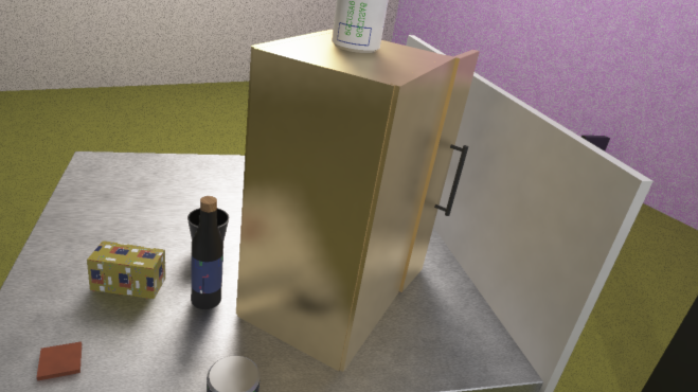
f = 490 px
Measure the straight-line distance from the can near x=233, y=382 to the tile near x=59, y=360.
29.1cm
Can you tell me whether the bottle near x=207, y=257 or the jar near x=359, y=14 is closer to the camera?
The jar
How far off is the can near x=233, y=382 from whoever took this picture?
78.8cm
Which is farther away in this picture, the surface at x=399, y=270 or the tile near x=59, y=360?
The surface at x=399, y=270
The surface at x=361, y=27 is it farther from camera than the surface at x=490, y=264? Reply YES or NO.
NO
